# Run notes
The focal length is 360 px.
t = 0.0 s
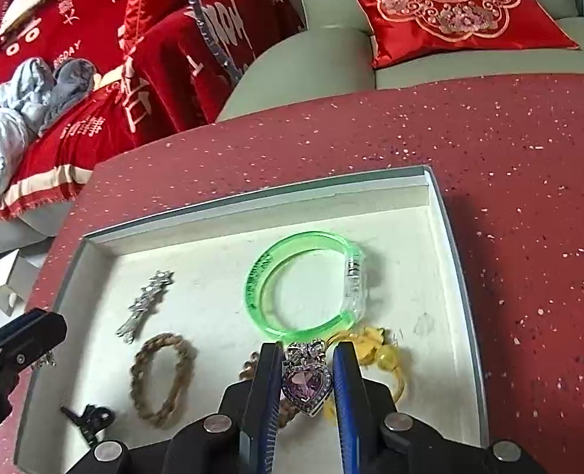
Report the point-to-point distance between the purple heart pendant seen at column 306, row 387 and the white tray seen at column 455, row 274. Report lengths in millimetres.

97 millimeters

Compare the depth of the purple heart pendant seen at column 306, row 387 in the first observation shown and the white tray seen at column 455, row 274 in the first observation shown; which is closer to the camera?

The purple heart pendant

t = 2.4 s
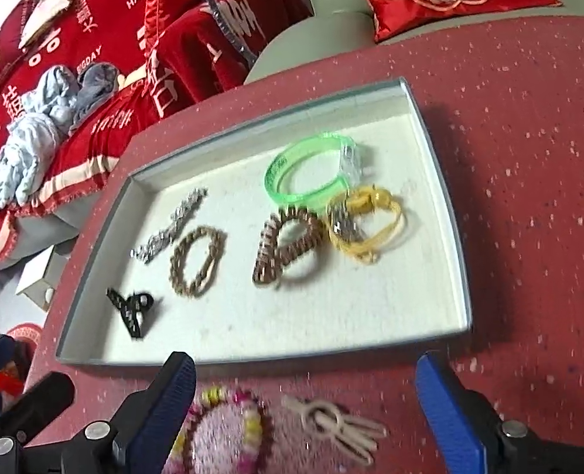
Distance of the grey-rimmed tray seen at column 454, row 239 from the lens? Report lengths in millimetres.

162 millimeters

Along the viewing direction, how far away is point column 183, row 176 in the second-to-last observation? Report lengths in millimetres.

355 millimeters

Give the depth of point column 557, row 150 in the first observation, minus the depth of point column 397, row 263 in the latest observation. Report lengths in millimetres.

30 millimeters

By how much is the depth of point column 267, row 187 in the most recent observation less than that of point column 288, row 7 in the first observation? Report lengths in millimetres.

907 millimeters

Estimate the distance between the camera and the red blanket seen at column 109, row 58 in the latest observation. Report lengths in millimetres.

1286 millimeters

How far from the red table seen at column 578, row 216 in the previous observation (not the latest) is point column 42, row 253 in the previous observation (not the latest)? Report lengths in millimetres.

1849 millimeters

